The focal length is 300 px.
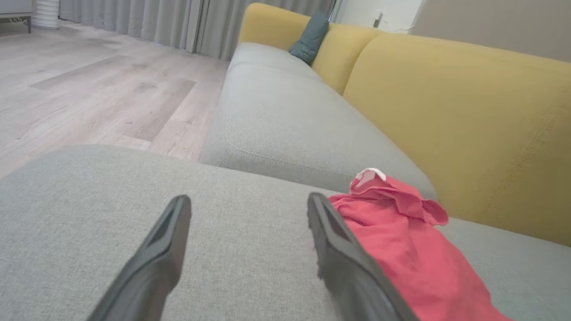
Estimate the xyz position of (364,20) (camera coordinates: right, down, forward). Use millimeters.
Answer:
(624, -1122, 2527)

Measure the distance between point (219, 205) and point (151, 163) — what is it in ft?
0.443

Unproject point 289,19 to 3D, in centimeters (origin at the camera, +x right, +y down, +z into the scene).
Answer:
(3.0, -120.8, 262.5)

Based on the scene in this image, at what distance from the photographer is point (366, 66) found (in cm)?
147.9

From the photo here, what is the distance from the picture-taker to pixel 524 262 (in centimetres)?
44.7

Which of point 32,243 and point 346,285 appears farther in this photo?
point 32,243

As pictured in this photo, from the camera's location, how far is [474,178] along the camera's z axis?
72.9cm

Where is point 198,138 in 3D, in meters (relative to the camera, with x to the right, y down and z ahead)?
(-0.416, -0.107, 1.394)

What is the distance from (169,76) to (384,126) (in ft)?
5.777

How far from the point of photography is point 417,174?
0.776m

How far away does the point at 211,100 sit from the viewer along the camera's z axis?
1.990 meters

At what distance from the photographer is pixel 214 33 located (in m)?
3.462

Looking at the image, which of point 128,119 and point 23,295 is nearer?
point 23,295

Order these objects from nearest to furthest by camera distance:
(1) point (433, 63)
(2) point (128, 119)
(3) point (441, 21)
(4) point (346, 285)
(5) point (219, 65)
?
(4) point (346, 285) → (1) point (433, 63) → (2) point (128, 119) → (3) point (441, 21) → (5) point (219, 65)

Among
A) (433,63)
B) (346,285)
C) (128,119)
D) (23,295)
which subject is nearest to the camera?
(346,285)

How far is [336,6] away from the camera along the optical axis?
11.078 feet

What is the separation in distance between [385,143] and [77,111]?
51.49 inches

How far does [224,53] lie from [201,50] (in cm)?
28.4

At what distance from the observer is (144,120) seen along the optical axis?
1387 millimetres

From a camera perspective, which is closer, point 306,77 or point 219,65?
point 306,77

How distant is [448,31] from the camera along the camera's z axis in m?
1.509

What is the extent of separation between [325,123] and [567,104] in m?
0.487

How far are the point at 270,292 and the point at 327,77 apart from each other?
6.053ft
